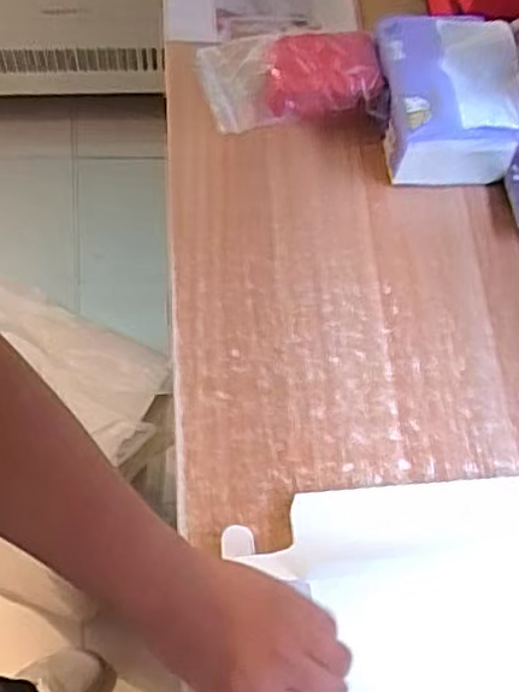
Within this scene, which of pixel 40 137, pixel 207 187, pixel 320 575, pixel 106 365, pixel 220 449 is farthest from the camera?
pixel 40 137

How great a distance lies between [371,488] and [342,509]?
0.031 m

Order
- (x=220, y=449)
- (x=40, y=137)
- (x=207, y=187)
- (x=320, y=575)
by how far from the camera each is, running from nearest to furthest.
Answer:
(x=320, y=575) → (x=220, y=449) → (x=207, y=187) → (x=40, y=137)

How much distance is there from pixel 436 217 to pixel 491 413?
0.179 meters

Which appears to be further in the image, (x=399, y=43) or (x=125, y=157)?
(x=125, y=157)

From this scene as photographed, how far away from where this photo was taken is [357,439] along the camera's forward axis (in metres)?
0.531

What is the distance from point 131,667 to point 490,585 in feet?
2.854

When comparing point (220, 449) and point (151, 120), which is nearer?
point (220, 449)

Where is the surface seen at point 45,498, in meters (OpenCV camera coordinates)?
(-0.101, 0.072, 0.340)

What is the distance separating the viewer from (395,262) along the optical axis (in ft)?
1.987

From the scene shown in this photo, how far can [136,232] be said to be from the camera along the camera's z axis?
59.74 inches

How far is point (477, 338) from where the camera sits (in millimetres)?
579

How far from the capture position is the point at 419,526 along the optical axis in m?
0.470

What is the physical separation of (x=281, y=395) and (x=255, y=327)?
0.195 feet

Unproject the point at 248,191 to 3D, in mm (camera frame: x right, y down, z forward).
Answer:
(-9, -127, 631)

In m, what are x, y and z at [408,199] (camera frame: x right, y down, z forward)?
(0.126, -0.123, 0.637)

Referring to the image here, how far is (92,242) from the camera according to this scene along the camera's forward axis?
1519mm

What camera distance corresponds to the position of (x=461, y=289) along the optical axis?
1.960 feet

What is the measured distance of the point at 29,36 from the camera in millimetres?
1435

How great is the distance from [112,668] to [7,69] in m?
1.145

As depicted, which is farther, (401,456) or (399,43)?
(399,43)

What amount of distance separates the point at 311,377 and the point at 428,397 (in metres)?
0.089

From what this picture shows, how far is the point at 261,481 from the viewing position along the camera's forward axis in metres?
0.509
